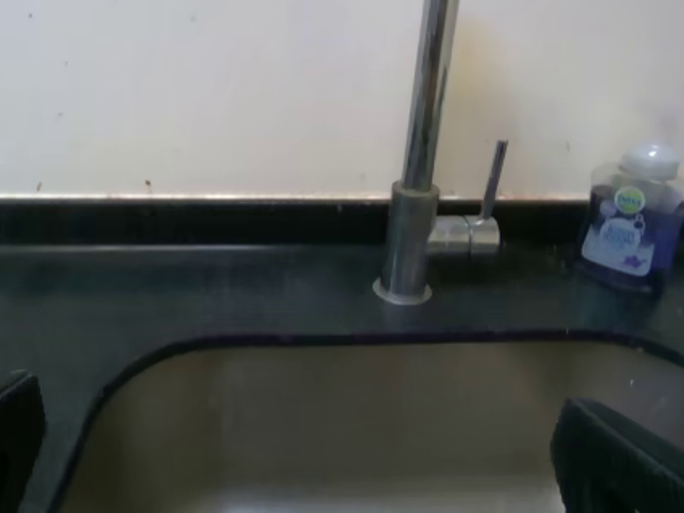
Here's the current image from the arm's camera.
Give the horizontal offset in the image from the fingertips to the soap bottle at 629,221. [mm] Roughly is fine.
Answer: Right by 228 millimeters
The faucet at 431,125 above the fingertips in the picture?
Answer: Yes
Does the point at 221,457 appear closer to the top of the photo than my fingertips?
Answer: No
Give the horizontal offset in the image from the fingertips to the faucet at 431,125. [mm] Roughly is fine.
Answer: Right by 67 millimeters
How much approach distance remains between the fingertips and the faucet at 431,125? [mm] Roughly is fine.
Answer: 256 millimeters
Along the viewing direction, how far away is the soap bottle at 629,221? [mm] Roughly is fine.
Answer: 390 millimeters
